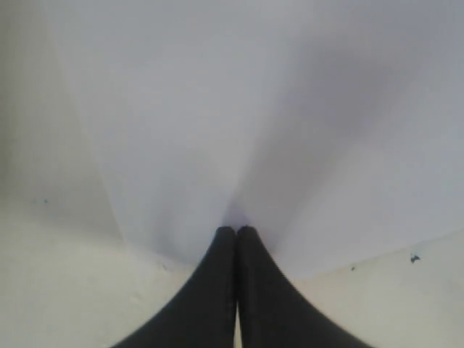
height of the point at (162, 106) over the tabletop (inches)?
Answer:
0.0in
